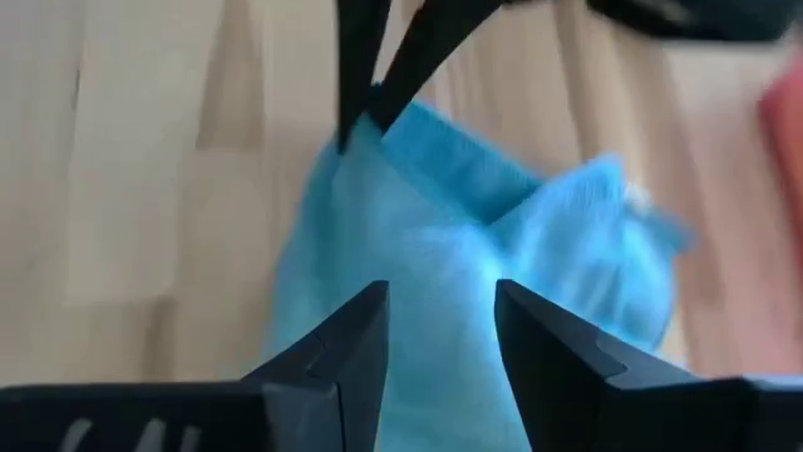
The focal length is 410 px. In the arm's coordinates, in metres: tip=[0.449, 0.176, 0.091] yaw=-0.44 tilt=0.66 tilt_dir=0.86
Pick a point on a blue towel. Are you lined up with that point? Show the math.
Blue towel: at (372, 230)
Going straight down, the gripper lands at: (388, 317)
Gap right in the image ≈ -0.010 m
Gap up in the image ≈ 0.041 m
Image right, in the arm's axes = (cos(yaw), sin(yaw)) = (cos(-0.44), sin(-0.44)) = (0.905, -0.426)
Image up, in the arm's axes = (-sin(yaw), cos(yaw)) = (0.426, 0.905)
Move = gap right * image right + gap up * image up = -0.010 * (0.905, -0.426) + 0.041 * (0.426, 0.905) = (0.008, 0.041) m
Target = tip + move = (0.449, 0.176) + (0.008, 0.041) = (0.457, 0.217) m
Length of the move = sqrt(0.008^2 + 0.041^2) = 0.042 m
Lined up (within 0.02 m)? 0.042 >= 0.02, so no
